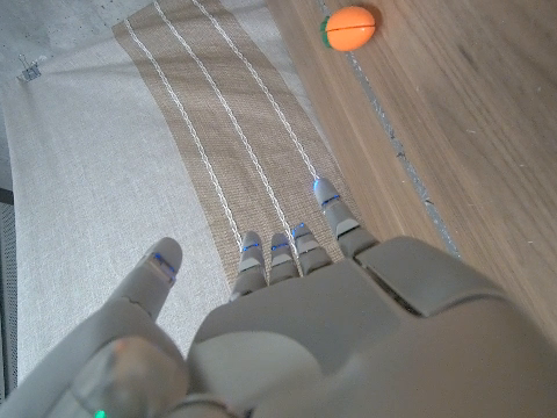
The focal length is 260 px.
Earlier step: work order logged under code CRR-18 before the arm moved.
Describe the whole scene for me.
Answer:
A grey robotic hand reaches into view from the bottom, with its fingers spread over a pale cloth that has a tan band and white braided stripes. To the right is a brown wood-look surface with a grey line running along it. A small rounded orange item with a bit of green at one end sits near the top of that surface.
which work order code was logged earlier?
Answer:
CRR-18
From the camera, how far is the orange blob seen at column 349, row 27 (millimetres)?
Answer:
267 mm
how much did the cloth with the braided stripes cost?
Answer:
Can't tell the cloth's price from a photo.
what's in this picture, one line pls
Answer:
A grey robot hand over a striped cloth and a wood-look surface, with a small orange and green object near the top.
